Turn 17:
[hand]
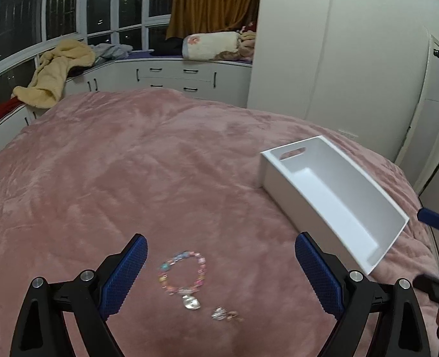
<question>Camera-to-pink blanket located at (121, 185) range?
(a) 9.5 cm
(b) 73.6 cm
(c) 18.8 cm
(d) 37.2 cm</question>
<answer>(d)</answer>
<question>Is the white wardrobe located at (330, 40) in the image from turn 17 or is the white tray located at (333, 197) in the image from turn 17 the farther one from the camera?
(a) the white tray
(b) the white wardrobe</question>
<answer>(b)</answer>
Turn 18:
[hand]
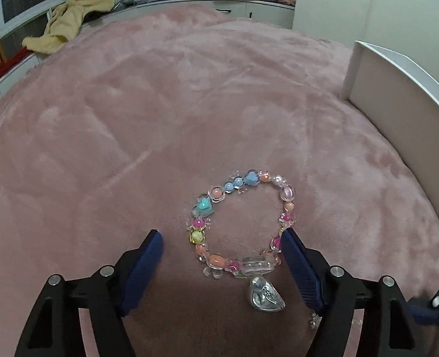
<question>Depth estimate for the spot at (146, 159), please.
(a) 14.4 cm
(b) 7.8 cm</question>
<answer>(a)</answer>
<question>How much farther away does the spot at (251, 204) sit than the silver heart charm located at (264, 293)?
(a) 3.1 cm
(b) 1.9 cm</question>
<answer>(a)</answer>
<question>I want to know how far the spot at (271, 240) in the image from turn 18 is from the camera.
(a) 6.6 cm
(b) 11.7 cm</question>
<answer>(b)</answer>
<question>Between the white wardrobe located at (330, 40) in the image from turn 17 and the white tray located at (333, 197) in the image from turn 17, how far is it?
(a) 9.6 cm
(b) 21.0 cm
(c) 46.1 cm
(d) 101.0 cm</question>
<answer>(d)</answer>
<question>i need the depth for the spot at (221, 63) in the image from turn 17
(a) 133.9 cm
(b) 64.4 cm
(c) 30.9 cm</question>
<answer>(a)</answer>
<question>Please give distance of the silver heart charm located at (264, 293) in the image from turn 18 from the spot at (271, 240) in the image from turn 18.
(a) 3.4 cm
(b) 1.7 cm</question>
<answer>(a)</answer>
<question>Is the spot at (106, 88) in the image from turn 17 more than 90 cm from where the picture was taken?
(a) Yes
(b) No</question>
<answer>(a)</answer>
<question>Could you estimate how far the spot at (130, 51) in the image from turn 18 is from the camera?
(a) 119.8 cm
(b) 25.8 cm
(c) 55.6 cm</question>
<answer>(b)</answer>
